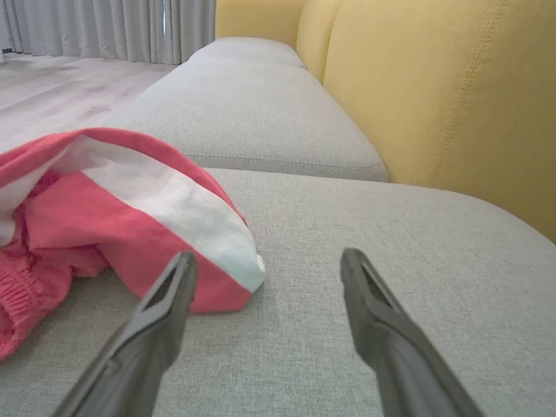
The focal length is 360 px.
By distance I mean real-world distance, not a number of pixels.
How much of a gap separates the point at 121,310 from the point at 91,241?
0.05 metres

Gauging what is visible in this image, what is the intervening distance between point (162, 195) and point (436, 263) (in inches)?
9.17

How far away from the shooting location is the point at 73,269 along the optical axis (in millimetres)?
208

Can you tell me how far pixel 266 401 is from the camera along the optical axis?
176mm

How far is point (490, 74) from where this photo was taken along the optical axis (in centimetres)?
51.9

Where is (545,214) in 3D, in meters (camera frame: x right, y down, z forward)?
(0.463, 0.011, 0.623)

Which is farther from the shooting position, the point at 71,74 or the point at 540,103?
the point at 71,74

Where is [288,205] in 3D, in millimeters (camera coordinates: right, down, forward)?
(11, -3, 362)

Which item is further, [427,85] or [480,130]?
[427,85]

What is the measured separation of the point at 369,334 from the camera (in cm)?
8.0

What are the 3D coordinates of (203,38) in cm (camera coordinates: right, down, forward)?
(-69.7, -159.1, 339.1)

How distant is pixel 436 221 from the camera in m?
0.38

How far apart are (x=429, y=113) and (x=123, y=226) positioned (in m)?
0.56

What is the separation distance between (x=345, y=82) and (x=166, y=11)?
2.82 m

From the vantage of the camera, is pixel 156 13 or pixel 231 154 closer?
pixel 231 154

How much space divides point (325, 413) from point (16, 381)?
158 mm

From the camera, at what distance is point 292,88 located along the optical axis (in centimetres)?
101.7

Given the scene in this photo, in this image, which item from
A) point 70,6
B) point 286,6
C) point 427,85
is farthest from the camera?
point 70,6

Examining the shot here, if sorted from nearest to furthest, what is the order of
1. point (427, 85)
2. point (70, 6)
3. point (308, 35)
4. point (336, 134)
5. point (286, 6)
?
point (427, 85) < point (336, 134) < point (308, 35) < point (286, 6) < point (70, 6)

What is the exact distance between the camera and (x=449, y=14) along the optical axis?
0.58 m

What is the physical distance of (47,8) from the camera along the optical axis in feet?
10.44

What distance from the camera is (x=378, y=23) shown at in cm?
90.3

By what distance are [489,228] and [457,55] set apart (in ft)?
0.97
